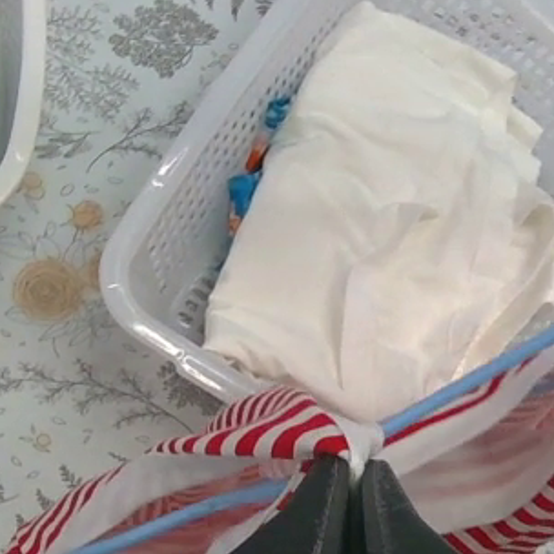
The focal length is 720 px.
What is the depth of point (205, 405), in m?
0.471
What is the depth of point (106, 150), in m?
0.470
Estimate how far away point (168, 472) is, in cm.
19.4
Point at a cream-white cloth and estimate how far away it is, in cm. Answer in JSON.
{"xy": [394, 217], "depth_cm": 48.6}
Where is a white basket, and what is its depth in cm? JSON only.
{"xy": [139, 270], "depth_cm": 38.5}
